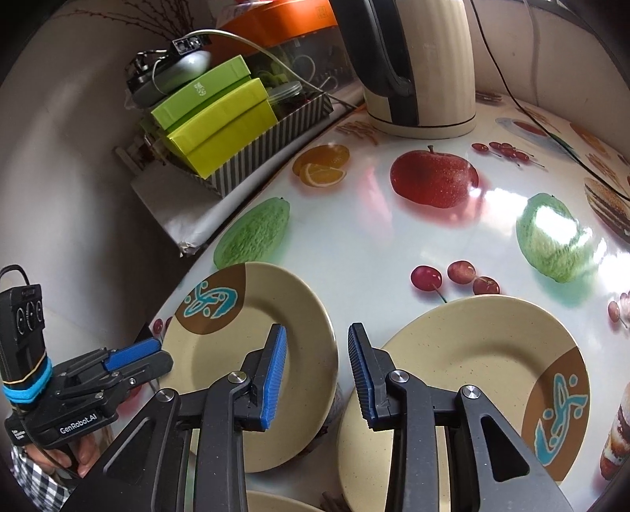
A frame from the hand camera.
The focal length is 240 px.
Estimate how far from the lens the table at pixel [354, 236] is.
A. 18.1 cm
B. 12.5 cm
A
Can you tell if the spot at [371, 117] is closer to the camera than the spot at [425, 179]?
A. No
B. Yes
A
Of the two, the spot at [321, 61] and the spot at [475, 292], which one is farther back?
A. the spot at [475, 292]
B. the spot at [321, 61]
B
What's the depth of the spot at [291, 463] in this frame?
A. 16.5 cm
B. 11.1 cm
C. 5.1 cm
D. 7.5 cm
B
